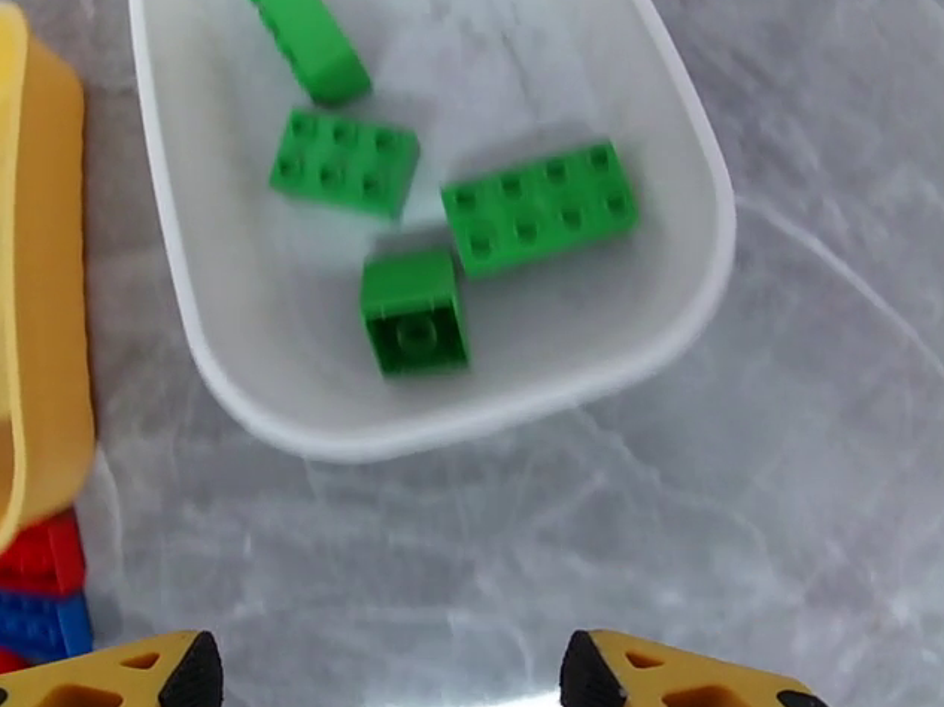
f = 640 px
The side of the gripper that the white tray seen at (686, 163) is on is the right.
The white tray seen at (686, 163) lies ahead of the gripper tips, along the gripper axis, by 4.5 inches.
